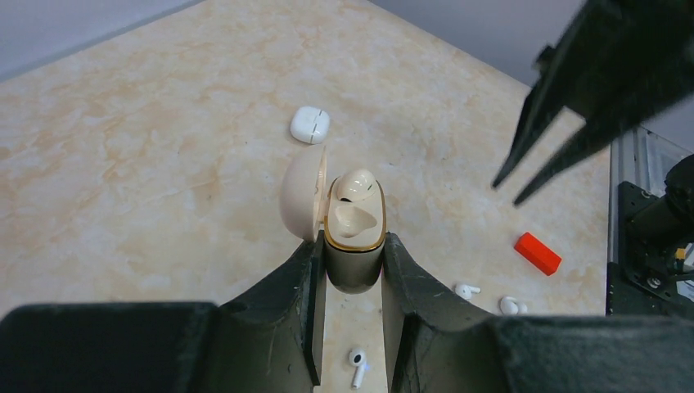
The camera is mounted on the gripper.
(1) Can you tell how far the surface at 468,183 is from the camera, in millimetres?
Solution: 473
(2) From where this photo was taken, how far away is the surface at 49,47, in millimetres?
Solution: 434
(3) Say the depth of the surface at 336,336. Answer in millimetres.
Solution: 315
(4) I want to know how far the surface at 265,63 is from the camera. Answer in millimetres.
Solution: 513
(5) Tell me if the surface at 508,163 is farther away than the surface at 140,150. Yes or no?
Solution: no
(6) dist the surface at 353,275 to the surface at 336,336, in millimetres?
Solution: 213
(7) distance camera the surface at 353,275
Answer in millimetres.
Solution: 126
